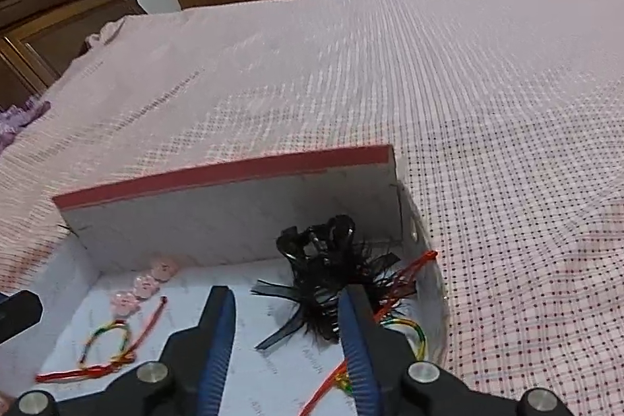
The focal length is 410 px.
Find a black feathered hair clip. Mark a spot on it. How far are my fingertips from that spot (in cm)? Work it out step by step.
Where the fingertips would meet: pixel (289, 305), depth ≈ 12.9 cm
Black feathered hair clip: pixel (324, 256), depth ≈ 22.0 cm
Forward = object depth - fingertip depth = 22.0 - 12.9 = 9.1 cm
Right of the fingertips ≈ 2.0 cm
Down from the fingertips ≈ -0.3 cm
Distance = √(forward² + right² + down²) = √(9.1² + 2.0² + (-0.3)²) = 9.3 cm
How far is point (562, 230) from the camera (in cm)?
21.4
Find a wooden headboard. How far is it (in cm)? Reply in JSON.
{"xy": [6, 24], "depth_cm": 98.3}
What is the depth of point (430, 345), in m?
0.186
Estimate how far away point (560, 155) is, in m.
0.272
